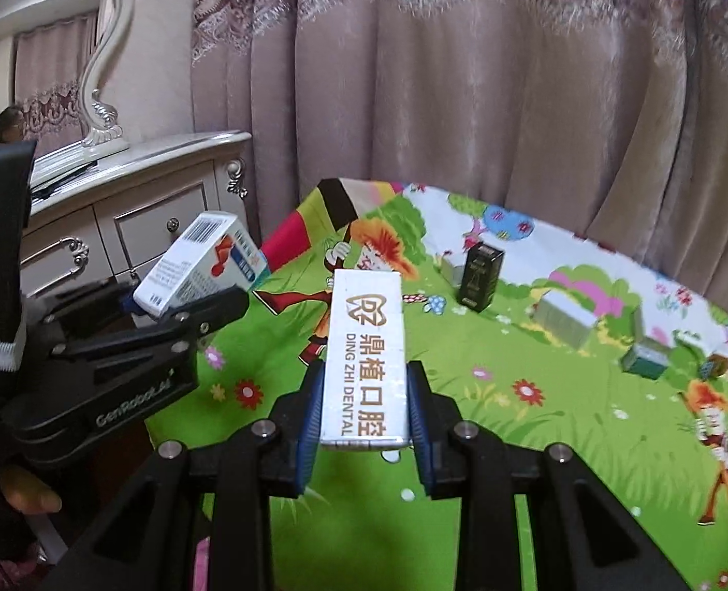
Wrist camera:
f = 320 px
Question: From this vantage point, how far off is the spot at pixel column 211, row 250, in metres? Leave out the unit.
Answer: 0.15

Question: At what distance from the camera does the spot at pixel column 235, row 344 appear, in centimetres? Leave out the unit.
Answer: 31

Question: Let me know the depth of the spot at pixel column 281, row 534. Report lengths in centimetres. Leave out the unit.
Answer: 18

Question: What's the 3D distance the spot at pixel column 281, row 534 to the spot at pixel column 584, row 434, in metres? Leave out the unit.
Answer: 0.29

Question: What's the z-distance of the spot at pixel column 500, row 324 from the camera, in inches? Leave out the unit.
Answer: 15

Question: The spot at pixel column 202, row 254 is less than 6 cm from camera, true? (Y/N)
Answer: N

